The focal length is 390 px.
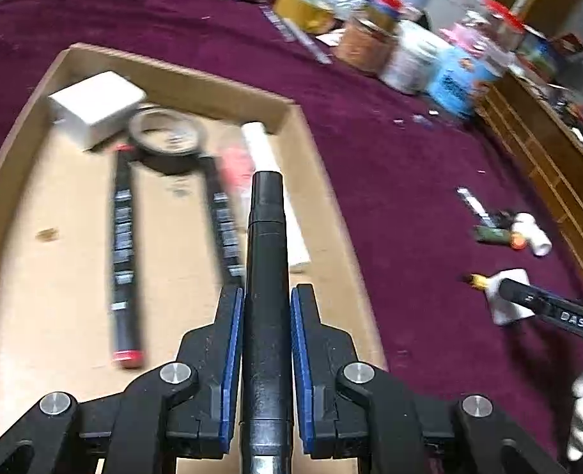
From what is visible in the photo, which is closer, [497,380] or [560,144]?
[497,380]

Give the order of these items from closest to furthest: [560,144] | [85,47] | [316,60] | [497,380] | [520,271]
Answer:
[85,47], [497,380], [520,271], [316,60], [560,144]

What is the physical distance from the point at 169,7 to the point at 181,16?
0.091ft

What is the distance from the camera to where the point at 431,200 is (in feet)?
1.351

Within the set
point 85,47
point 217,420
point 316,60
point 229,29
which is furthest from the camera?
point 316,60

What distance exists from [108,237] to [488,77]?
0.587 m

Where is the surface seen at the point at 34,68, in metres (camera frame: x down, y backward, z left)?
(-0.136, -0.252, 0.213)

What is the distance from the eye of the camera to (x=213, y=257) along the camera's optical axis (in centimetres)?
23.2

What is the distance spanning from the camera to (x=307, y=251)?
0.267 m

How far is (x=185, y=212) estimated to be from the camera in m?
0.242

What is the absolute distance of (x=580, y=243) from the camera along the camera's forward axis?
3.057 ft

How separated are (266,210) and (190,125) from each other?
0.537 ft

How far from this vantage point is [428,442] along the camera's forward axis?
0.070 m

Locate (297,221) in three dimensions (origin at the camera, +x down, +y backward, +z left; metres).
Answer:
(-0.011, -0.284, -0.004)

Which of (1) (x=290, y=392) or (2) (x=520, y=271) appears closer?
(1) (x=290, y=392)

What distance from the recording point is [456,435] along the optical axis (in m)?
0.069

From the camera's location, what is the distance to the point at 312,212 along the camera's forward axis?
27.4 cm

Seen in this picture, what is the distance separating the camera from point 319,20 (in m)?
0.584

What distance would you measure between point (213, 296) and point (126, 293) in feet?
0.174

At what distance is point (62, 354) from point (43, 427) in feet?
0.375

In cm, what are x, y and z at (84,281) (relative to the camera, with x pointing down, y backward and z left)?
(2.5, -18.1, 10.6)

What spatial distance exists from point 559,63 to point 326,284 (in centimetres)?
150.4

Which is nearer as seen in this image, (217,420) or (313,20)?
(217,420)
